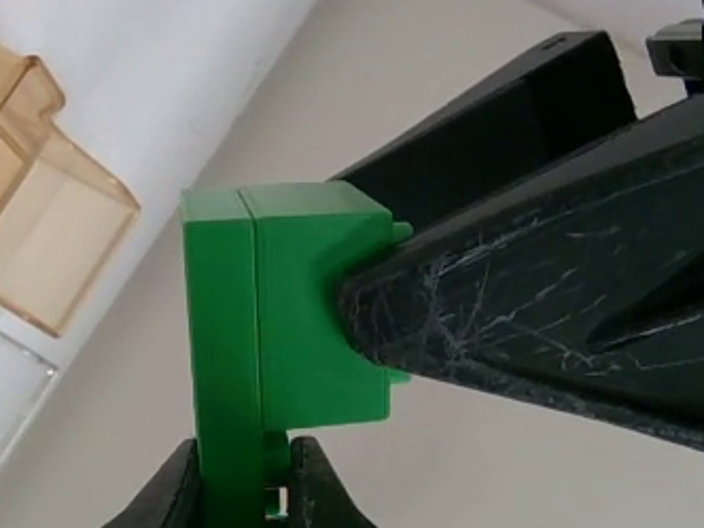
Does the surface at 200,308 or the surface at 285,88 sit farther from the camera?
The surface at 285,88
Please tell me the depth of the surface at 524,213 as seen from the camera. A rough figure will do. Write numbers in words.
Eleven centimetres
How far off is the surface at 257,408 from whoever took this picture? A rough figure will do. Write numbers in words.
Twelve centimetres
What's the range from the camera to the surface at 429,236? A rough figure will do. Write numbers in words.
Twelve centimetres
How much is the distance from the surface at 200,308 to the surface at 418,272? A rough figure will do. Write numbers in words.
Three centimetres
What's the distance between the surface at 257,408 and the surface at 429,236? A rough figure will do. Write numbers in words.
Three centimetres
